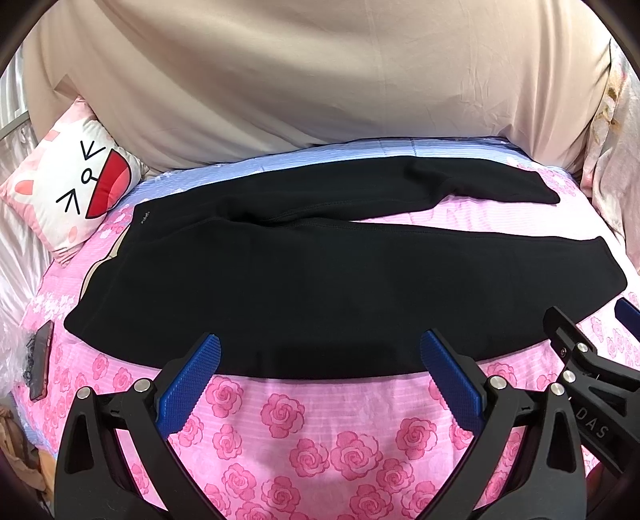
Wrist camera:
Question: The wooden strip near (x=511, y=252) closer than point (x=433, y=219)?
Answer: Can't see any wooden strip.

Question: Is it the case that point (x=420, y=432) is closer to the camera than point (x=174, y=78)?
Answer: Yep.

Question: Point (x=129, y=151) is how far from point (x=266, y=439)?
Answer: 691 mm.

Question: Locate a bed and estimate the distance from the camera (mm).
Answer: (x=303, y=419), 157 mm

